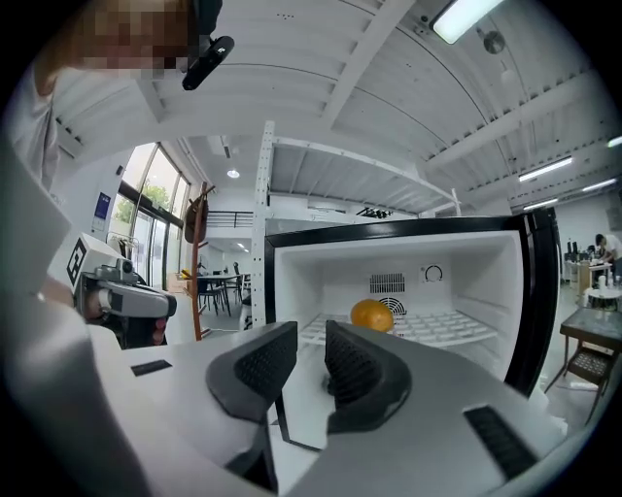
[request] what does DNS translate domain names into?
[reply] IP addresses
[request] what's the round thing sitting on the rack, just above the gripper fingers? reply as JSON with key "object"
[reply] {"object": "orange"}
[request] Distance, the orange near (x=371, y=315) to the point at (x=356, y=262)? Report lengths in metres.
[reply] 0.180 m
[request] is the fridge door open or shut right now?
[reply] The fridge door is open.
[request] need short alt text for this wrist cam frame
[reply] Gripper facing a small fridge in a workshop
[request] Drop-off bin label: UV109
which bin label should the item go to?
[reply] It should go to the bin labelled UV109.
